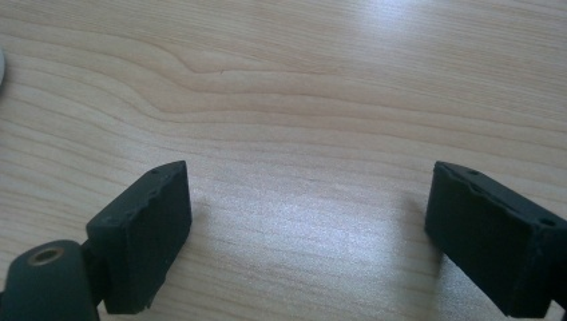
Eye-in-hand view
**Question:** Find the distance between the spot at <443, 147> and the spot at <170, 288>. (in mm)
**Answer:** Around 113 millimetres, point to point.

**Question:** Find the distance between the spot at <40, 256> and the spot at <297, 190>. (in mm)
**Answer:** Around 75 millimetres, point to point.

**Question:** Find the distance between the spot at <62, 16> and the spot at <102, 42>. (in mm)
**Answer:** Around 34 millimetres, point to point.

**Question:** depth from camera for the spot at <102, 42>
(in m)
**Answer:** Close to 0.146 metres.

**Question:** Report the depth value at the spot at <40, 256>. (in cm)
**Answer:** Roughly 5.6 centimetres.

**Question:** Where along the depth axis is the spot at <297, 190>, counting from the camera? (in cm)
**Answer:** Somewhere near 10.9 centimetres.

